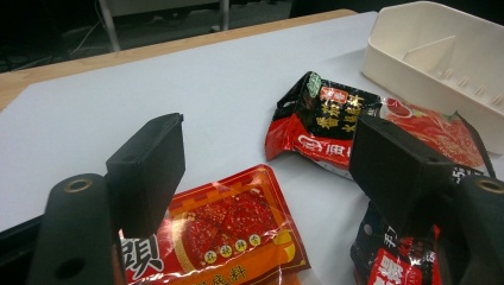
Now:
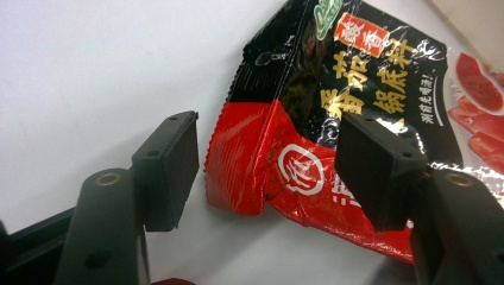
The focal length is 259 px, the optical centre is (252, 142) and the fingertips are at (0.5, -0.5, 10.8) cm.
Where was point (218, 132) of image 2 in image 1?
[269, 132]
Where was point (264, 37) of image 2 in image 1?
[286, 97]
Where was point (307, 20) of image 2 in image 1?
[304, 89]
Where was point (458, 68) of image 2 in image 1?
[387, 104]
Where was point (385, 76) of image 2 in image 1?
[349, 110]
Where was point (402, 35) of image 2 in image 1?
[356, 93]
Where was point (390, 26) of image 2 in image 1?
[349, 90]
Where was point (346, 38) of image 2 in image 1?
[326, 96]
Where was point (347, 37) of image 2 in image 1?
[326, 96]
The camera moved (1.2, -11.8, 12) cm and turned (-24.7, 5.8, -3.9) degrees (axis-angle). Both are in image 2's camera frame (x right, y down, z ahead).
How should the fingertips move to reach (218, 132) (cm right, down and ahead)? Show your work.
In image 1: (269, 132)
Lens distortion: small
Without the rotation = (269, 132) rotated by (24.7, -5.8, 3.9) degrees = (248, 11)
Disparity in y = 11 - 132 = -121 px
Pixels from centre = 11 - 142 = -131 px
Depth = (focal length * move down - pixels from centre * move ahead) / disparity = (259 * (-11.8) - (-131) * 12) / (-121) = (-3056.2 - (-1572)) / (-121) = -1484.2 / (-121) = 12.3 cm
Right of the camera = (x - centre x) * depth / focal length = (218 - 252) * 12.3 / 259 = -1.6 cm
Down from the camera = (y - centre y) * depth / focal length = (132 - 142) * 12.3 / 259 = -0.5 cm
Offset = (right, down, depth) - fingertips = (-1.6, -0.5, 12.3) - (0.5, -0.5, 10.8) = (-2.1, 0.0, 1.5) cm
Would closing now pinch that exact spot? maybe
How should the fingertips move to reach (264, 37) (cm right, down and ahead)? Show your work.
In image 1: (286, 97)
Lens distortion: small
Without the rotation = (286, 97) rotated by (24.7, -5.8, 3.9) degrees = (271, -33)
Disparity in y = -33 - 37 = -70 px
Pixels from centre = -33 - 142 = -175 px
Depth = (focal length * move down - pixels from centre * move ahead) / disparity = (259 * (-11.8) - (-175) * 12) / (-70) = (-3056.2 - (-2100)) / (-70) = -956.2 / (-70) = 13.7 cm
Right of the camera = (x - centre x) * depth / focal length = (264 - 252) * 13.7 / 259 = 0.6 cm
Down from the camera = (y - centre y) * depth / focal length = (37 - 142) * 13.7 / 259 = -5.6 cm
Offset = (right, down, depth) - fingertips = (0.6, -5.6, 13.7) - (0.5, -0.5, 10.8) = (0.1, -5.1, 2.9) cm
Would closing now pinch that exact spot? no
